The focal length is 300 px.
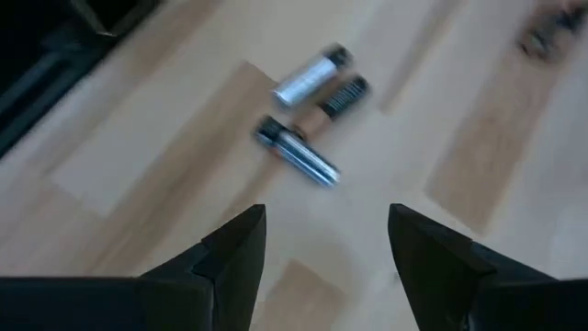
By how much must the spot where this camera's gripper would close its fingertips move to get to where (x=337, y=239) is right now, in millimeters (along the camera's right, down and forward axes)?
(10, 21, 51)

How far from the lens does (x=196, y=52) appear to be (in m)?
0.16

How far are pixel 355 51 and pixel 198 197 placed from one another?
12.5 centimetres

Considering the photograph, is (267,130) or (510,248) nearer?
(267,130)

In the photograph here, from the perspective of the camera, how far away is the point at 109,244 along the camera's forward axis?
0.460ft

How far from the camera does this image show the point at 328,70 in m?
0.17

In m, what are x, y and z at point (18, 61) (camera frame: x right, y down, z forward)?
(-0.136, -0.052, 0.143)

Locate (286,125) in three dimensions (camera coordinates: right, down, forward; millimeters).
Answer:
(-7, -23, 166)

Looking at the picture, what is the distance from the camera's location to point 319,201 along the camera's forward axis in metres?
0.16

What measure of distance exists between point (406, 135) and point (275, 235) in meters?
0.10

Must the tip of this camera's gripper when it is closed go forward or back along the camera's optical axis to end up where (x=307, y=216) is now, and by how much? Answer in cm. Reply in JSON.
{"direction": "forward", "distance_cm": 5.0}

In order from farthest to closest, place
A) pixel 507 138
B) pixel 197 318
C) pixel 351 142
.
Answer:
pixel 507 138, pixel 351 142, pixel 197 318

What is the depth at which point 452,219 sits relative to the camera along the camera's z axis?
0.574ft

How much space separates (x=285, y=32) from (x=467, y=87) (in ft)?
0.40

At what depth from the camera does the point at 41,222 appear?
137mm

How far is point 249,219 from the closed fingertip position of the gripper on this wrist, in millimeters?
32

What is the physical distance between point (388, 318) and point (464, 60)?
6.65 inches

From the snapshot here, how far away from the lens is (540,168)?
0.631 feet

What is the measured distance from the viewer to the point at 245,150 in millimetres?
160

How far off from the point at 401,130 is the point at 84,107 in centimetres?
17.4

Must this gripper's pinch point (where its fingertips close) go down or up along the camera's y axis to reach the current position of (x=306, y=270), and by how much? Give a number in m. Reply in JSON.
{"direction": "down", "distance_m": 0.035}

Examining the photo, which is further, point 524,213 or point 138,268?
point 524,213

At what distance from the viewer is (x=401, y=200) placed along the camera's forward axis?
0.561 ft

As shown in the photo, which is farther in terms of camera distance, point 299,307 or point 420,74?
point 420,74

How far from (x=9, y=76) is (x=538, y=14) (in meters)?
0.33

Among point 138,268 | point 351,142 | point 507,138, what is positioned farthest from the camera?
point 507,138

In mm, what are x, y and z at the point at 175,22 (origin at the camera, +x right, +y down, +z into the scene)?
(-69, -81, 165)
